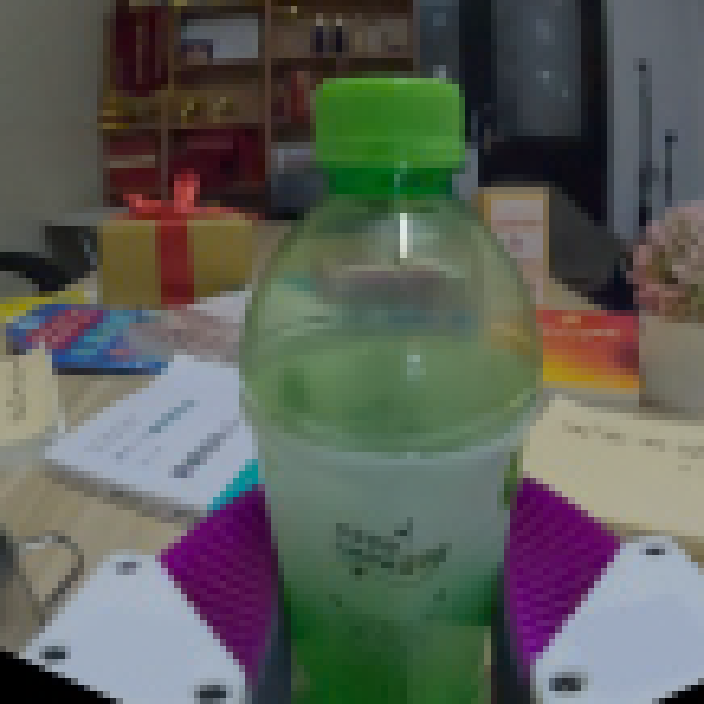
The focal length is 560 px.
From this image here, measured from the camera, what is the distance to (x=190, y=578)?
98 mm

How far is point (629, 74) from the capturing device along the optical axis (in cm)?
291.9

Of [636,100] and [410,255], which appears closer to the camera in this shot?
[410,255]

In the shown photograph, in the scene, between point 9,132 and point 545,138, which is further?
point 545,138

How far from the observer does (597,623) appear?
0.080m

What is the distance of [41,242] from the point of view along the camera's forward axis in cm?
231.0

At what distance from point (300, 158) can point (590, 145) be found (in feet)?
5.868

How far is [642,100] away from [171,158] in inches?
114.69

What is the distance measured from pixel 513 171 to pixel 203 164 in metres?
1.813

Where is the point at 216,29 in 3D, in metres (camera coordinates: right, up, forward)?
(-0.799, 1.765, 2.724)

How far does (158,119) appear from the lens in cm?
279.2

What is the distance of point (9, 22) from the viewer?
1.720m

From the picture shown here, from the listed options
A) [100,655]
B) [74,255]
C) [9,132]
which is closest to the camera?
[100,655]

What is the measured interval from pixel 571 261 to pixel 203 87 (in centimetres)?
217.7

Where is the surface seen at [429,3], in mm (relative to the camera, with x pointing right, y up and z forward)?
(432, 2001, 2799)

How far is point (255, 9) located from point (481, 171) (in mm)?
1628

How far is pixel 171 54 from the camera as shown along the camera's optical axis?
8.805 ft

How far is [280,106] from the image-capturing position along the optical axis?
2.886m

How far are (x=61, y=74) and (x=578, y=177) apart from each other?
9.827 ft

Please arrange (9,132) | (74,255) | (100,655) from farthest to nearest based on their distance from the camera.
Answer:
1. (74,255)
2. (9,132)
3. (100,655)

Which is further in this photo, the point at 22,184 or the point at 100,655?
the point at 22,184

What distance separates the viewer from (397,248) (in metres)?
0.084

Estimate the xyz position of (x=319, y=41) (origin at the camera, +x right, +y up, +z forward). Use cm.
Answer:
(-20.5, 170.8, 280.5)
